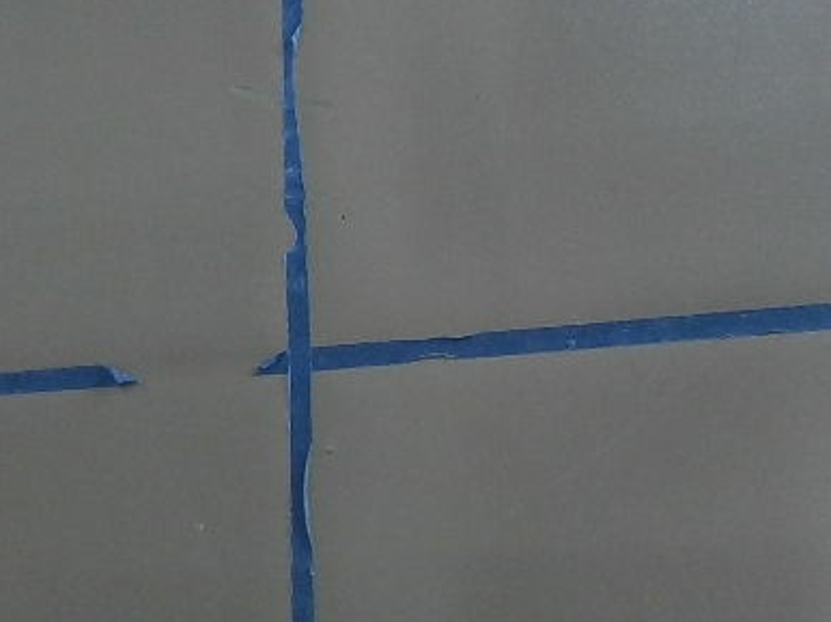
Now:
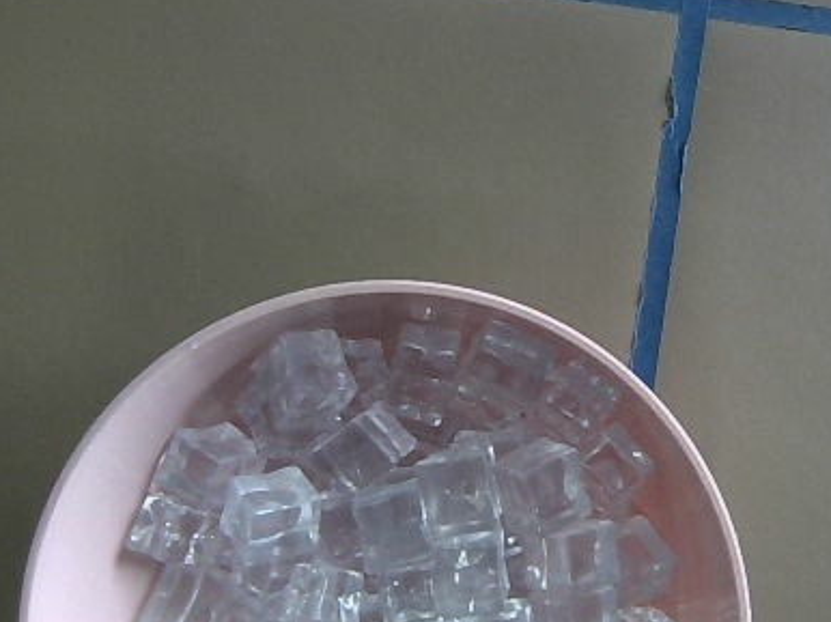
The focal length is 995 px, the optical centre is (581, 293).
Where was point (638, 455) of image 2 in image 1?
out of view
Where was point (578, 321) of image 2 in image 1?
out of view
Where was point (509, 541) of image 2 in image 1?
out of view
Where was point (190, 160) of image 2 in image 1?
out of view
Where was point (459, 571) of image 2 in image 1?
out of view
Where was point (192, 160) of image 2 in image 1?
out of view
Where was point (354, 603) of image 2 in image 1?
out of view
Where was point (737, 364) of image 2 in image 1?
out of view
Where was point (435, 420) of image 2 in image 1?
out of view
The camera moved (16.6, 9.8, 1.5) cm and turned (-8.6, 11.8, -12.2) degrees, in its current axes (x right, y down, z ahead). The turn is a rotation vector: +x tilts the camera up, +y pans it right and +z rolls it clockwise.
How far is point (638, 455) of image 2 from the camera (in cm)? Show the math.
In image 1: out of view, so can't triangulate
Depth by eye ≈ 31.9 cm
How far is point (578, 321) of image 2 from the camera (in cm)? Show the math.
In image 1: out of view, so can't triangulate
Depth by eye ≈ 37.5 cm
